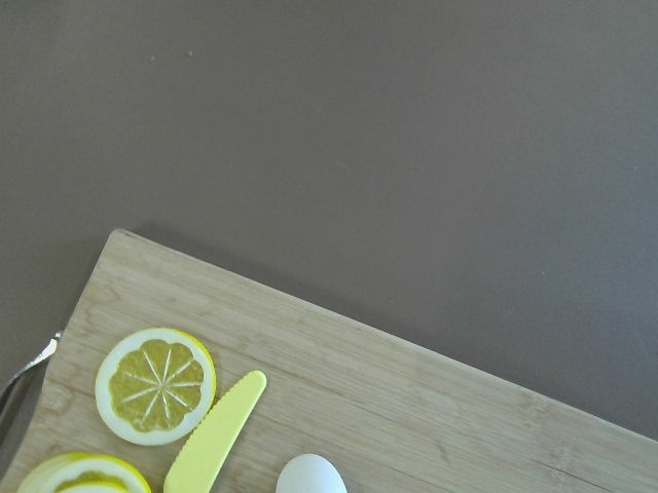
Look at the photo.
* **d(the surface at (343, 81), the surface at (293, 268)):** 0.12 meters
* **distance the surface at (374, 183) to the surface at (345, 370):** 0.11 meters
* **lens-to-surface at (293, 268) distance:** 0.27 meters
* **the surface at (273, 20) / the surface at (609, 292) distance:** 0.26 meters
